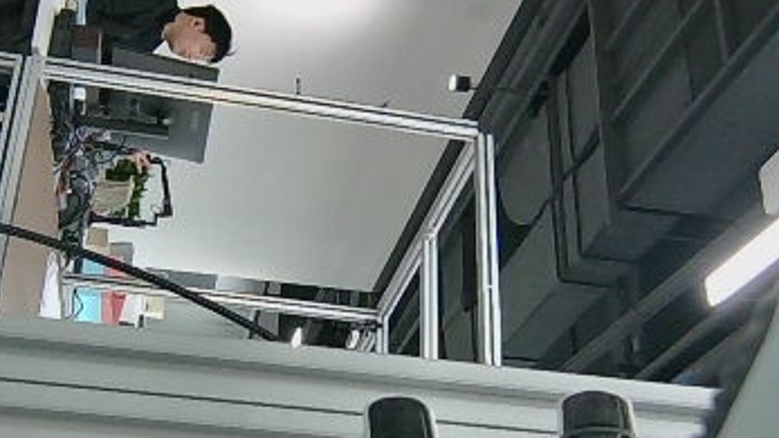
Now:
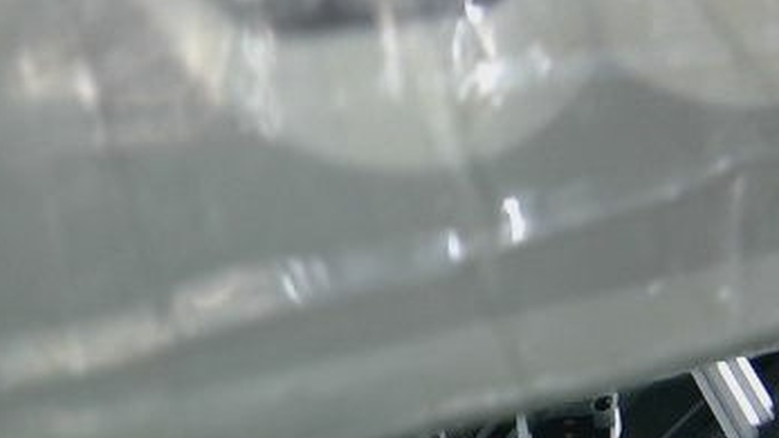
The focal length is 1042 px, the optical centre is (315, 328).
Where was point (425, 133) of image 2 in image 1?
out of view
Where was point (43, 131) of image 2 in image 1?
out of view
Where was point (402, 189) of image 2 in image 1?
out of view
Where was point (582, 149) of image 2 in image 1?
out of view
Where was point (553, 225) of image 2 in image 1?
out of view
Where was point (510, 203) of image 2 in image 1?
out of view
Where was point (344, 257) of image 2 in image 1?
out of view
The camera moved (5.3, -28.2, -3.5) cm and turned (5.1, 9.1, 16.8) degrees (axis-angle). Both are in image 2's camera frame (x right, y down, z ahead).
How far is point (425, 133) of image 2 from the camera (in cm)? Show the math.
Match in image 1: out of view, so can't triangulate
Estimated depth ≈ 17.3 cm
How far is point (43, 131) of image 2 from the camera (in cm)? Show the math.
Match in image 1: out of view, so can't triangulate
Estimated depth ≈ 18.1 cm
